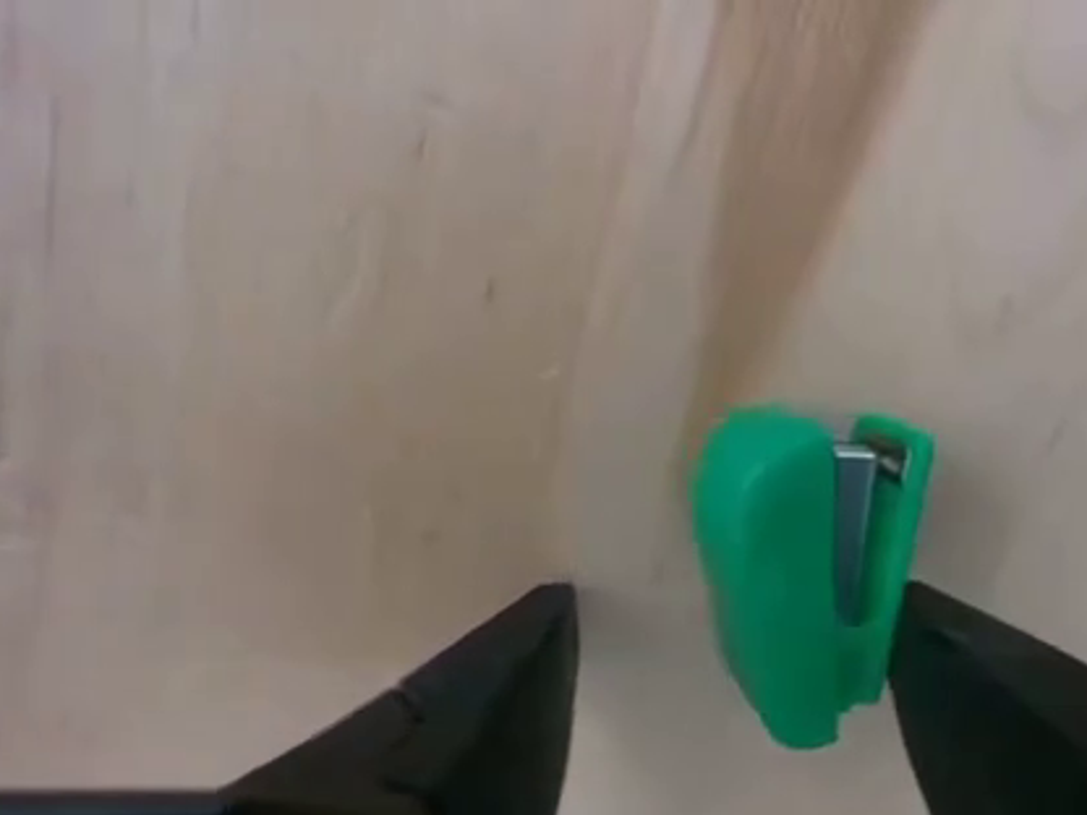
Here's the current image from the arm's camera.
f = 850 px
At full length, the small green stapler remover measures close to 3.3 cm.
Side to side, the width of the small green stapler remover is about 2.2 cm.
